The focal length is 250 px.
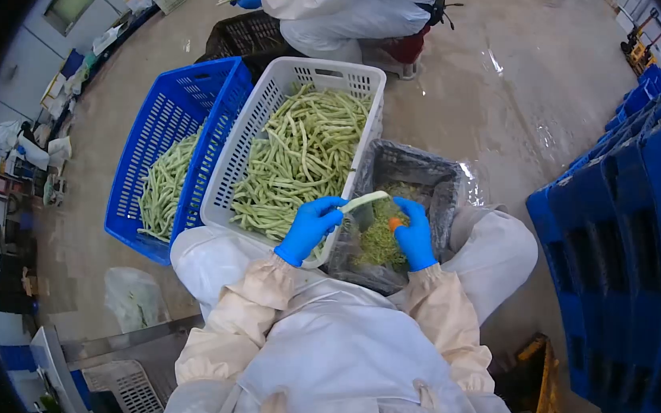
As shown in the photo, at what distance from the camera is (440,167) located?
2.089 feet

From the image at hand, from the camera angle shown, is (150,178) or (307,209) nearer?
(307,209)

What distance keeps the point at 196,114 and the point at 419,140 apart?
0.97 metres

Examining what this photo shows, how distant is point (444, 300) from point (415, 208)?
176mm

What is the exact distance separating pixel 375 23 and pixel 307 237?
640 mm

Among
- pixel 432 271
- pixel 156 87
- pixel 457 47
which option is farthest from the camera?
pixel 457 47

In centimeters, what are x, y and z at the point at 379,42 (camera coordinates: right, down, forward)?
(17.0, -60.2, 73.8)

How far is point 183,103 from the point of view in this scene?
0.86 m

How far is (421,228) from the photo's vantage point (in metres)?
0.41

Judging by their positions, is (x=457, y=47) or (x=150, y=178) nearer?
(x=150, y=178)

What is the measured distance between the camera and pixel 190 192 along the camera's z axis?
1.844 feet

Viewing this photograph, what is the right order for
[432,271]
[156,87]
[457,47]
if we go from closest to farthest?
[432,271], [156,87], [457,47]

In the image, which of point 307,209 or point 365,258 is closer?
point 307,209

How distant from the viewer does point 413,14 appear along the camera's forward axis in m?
0.56

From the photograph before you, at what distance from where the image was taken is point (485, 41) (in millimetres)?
795

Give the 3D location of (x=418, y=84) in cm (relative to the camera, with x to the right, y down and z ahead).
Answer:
(34.4, -48.9, 84.6)

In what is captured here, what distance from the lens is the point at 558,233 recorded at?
52.0cm

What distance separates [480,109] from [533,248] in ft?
2.24

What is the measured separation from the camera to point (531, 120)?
0.69 meters

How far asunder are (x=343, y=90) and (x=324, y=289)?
60.9 cm

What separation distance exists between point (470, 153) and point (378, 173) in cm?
37.4

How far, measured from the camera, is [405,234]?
0.41 metres

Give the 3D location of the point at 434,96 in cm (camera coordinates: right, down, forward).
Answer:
(40.3, -43.8, 83.4)
